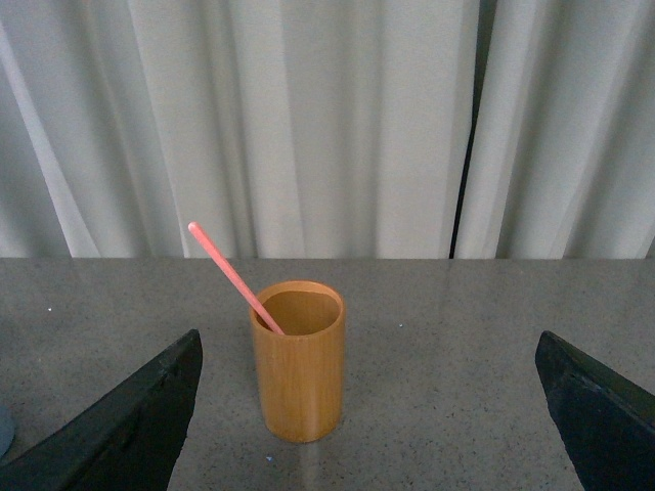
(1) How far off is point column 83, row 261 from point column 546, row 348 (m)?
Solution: 0.727 metres
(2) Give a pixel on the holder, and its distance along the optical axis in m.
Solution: column 298, row 364, 0.324 metres
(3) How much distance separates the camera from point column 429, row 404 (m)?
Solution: 0.412 metres
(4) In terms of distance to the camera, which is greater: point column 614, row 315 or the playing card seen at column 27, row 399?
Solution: not visible
